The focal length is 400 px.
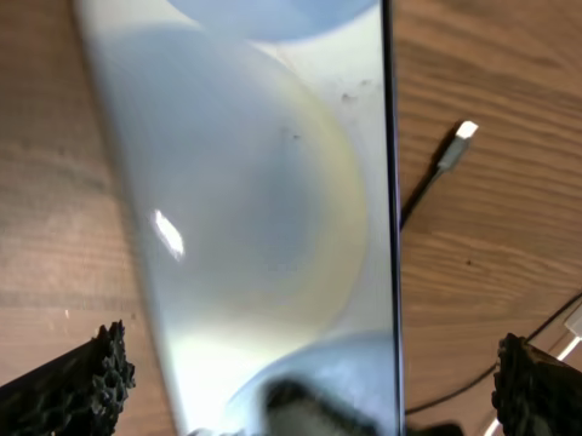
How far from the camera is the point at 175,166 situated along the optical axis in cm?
17.0

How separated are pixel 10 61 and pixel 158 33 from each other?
4.7cm

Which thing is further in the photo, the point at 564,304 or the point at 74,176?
the point at 564,304

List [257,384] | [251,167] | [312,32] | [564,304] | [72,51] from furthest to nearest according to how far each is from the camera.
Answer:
[564,304]
[257,384]
[251,167]
[312,32]
[72,51]

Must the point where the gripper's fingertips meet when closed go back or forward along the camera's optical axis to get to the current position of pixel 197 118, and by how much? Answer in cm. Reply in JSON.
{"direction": "forward", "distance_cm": 6.7}

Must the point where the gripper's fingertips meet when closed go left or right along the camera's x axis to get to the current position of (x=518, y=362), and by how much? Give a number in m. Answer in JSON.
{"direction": "right", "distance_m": 0.045}

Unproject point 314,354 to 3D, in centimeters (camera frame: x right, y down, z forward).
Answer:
(1.7, 9.7, 28.1)

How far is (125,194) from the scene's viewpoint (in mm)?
170

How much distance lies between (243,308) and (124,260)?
0.074m

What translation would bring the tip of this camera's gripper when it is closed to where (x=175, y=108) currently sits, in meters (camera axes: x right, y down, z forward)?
(-0.050, -0.077, 0.062)

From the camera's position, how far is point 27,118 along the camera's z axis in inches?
5.60

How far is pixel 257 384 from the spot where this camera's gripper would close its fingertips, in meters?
0.207

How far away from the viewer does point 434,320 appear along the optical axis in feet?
1.057

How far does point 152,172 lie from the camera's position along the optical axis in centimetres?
16.8

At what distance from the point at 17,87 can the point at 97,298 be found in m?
0.102

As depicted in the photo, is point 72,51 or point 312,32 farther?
point 312,32

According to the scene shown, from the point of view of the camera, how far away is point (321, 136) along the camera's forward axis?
0.185 meters

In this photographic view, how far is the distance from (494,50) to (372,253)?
12.9cm

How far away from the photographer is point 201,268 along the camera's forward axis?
0.206 meters

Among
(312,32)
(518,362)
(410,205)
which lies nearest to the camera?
(518,362)

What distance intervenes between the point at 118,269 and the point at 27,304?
4.1 centimetres

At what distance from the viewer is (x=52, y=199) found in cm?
16.1

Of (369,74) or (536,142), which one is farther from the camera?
(536,142)

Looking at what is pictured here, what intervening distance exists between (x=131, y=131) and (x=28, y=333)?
0.115 meters

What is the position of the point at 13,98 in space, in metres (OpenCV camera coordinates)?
(-0.093, -0.040, 0.138)

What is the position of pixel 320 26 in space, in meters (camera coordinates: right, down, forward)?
(0.012, -0.077, 0.156)

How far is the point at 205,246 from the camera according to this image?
19.9cm
